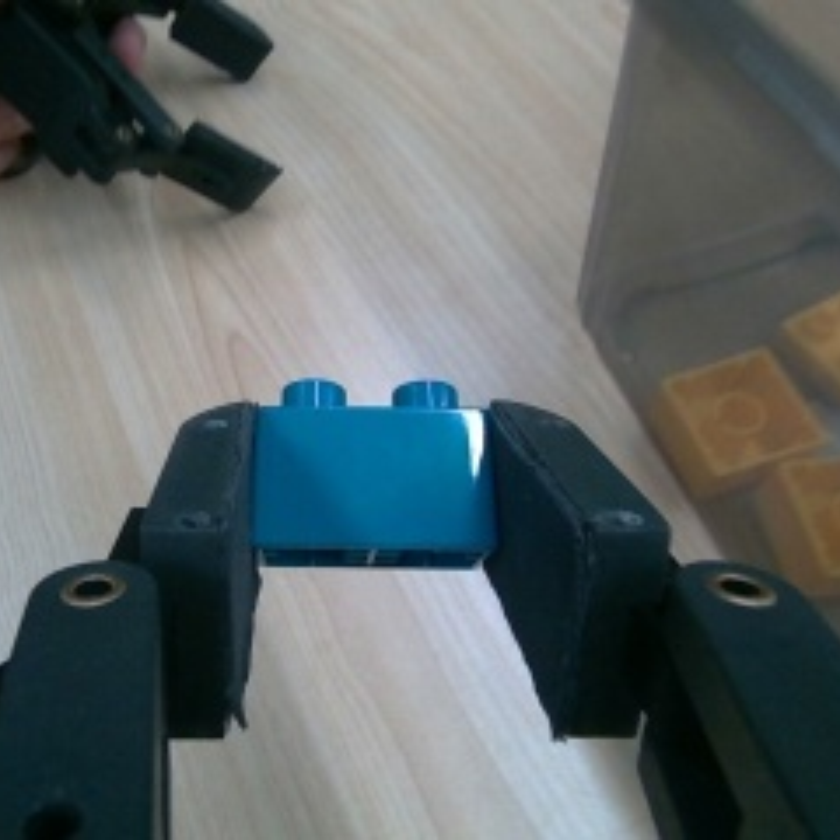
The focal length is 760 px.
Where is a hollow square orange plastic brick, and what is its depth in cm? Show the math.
Position in the image: (736, 425)
Edges: (709, 366), (760, 474)
Size in the image = sqrt((760 - 709)^2 + (474 - 366)^2) = 119 px
Physical size ≈ 2.9 cm
Distance = focal length * physical size / size in the image = 760 * 2.9 / 119 = 18.5 cm
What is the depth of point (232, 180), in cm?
27.7
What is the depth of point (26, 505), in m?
0.242
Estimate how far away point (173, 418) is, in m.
0.254
